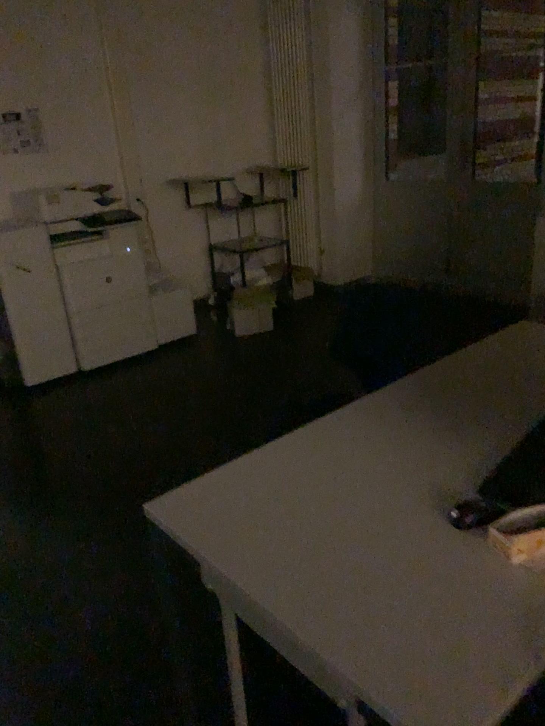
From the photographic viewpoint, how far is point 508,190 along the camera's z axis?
4.53 metres

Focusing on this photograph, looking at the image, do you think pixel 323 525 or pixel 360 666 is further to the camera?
pixel 323 525

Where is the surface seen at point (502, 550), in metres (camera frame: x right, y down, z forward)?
(0.42, 0.35, 1.10)

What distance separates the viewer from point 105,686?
176 cm

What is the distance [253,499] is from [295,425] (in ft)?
3.78

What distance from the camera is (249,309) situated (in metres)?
4.64

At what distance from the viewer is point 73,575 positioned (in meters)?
2.21

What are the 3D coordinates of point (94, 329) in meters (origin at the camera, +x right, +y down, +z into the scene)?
(-1.19, -0.17, 4.07)

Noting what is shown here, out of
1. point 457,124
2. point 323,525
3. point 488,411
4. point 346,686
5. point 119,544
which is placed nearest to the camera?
point 346,686

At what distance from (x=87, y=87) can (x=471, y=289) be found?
3286 mm

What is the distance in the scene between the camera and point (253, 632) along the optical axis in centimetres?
134

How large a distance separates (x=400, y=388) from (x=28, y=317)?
2785 mm

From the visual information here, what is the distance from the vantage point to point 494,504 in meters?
1.20

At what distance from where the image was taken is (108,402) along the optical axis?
11.8 feet

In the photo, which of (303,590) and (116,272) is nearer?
(303,590)

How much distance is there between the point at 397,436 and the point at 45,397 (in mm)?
2881

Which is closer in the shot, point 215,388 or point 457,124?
point 215,388

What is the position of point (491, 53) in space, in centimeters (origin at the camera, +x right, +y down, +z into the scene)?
(157, -215, 435)

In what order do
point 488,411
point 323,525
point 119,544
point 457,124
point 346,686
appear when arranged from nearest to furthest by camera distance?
point 346,686 → point 323,525 → point 488,411 → point 119,544 → point 457,124

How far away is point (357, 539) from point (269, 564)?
178 millimetres

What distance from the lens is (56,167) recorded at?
4383mm

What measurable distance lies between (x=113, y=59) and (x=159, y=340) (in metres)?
2.10

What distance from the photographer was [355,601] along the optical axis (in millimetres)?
1020
